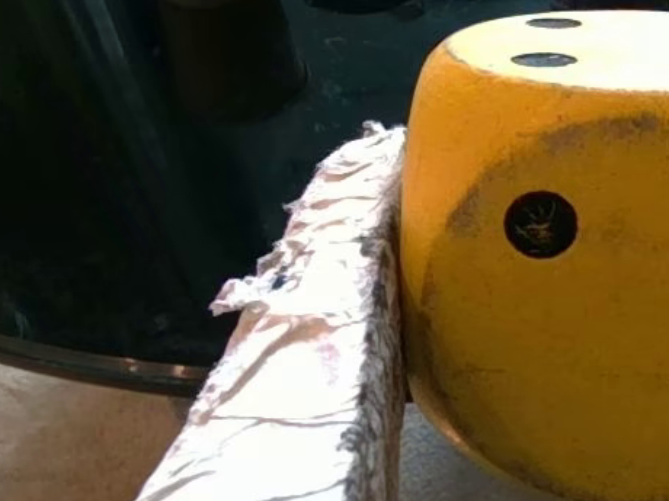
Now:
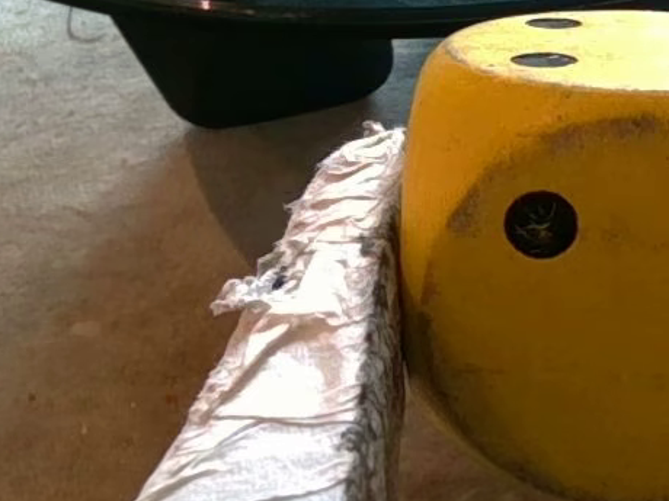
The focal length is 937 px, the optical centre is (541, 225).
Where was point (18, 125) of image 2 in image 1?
out of view
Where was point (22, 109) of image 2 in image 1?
out of view
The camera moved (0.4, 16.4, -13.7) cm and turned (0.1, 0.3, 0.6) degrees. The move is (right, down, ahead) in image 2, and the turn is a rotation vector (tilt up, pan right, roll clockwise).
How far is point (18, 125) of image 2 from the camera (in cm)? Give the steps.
Same point in image 1: out of view, so can't triangulate
Depth ~ 103.6 cm
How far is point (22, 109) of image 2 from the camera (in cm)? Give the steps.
Same point in image 1: out of view, so can't triangulate
Depth ~ 105.0 cm
